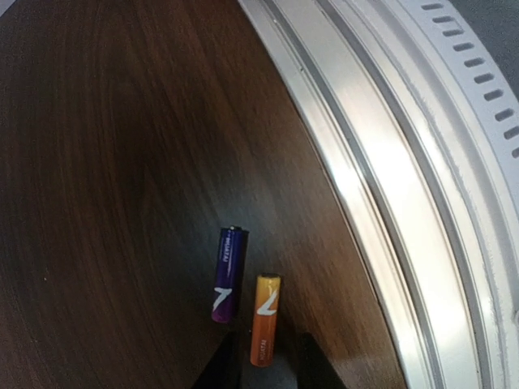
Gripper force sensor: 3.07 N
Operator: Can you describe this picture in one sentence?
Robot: Two small batteries, one purple and one orange, lie on a dark wood-grain surface next to silvery metal rails, with dark gripper tips at the bottom edge.
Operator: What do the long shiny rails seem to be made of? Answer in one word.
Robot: Metal
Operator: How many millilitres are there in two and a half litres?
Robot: 2,500 millilitres
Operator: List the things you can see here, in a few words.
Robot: Two batteries, wood-grain surface, metal rails, slotted white strip, gripper tips
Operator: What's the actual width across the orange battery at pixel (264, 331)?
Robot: Approximately 0.4 inches
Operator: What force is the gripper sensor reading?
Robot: The gripper force sensor reads 3.07 N.
